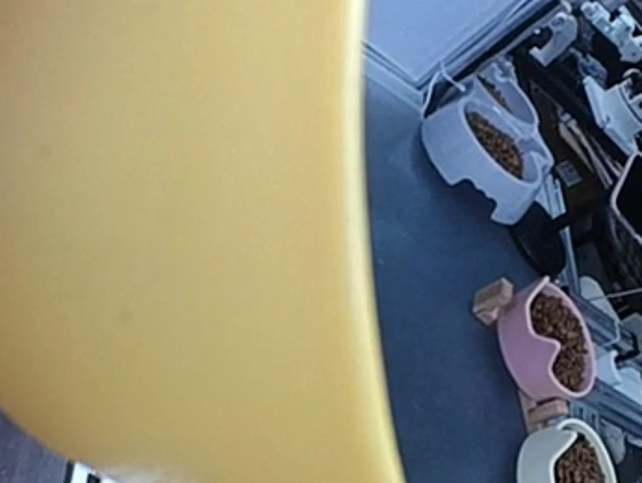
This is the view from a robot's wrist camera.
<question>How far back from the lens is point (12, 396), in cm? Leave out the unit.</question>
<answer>6.7</answer>
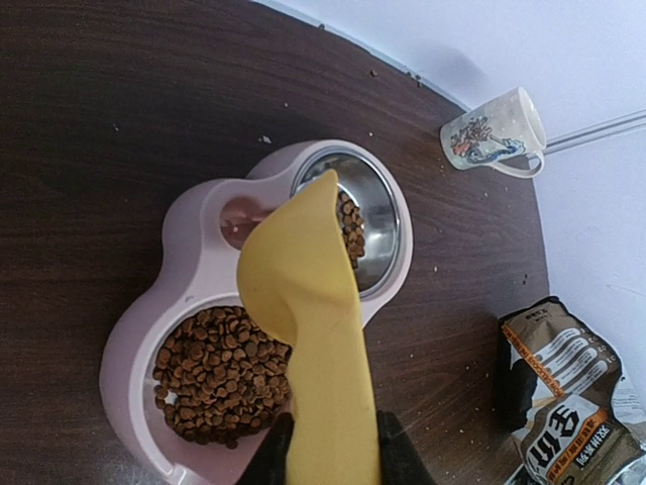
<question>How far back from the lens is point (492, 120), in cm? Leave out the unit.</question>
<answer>39.4</answer>
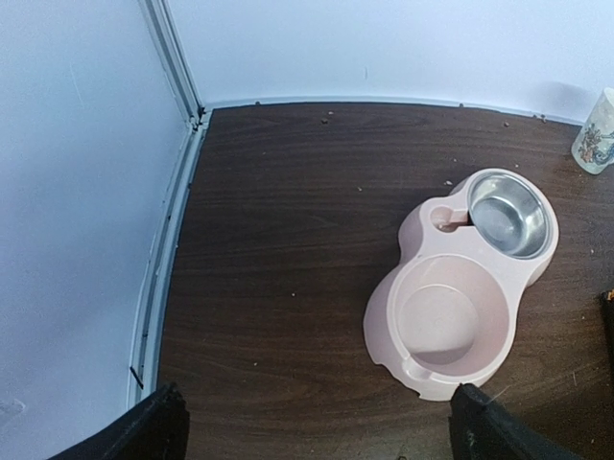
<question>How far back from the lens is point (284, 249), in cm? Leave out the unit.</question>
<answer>37.7</answer>
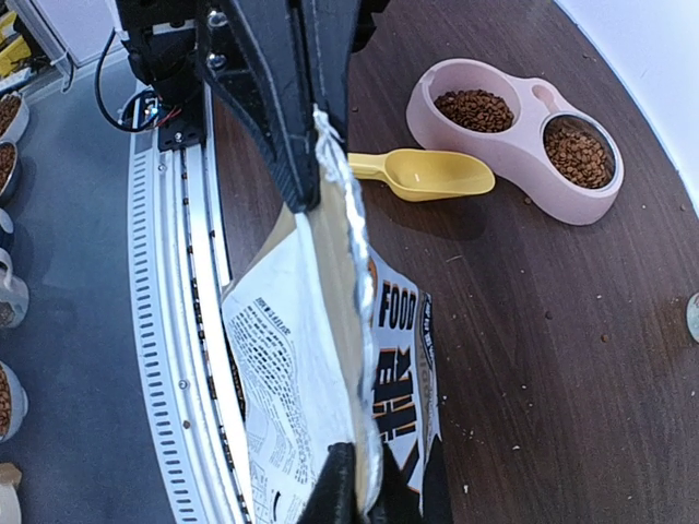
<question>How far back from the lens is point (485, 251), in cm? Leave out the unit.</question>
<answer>40.2</answer>
